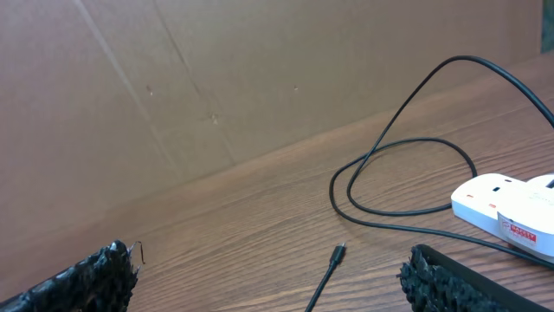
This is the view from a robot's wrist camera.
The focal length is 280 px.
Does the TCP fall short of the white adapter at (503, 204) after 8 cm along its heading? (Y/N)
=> Y
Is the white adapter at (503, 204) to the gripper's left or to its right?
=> right
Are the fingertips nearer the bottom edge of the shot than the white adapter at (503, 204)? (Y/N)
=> Y
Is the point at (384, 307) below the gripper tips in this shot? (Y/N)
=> Y
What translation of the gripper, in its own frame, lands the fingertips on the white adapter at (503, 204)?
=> right 20.6 cm; down 7.3 cm; forward 14.0 cm
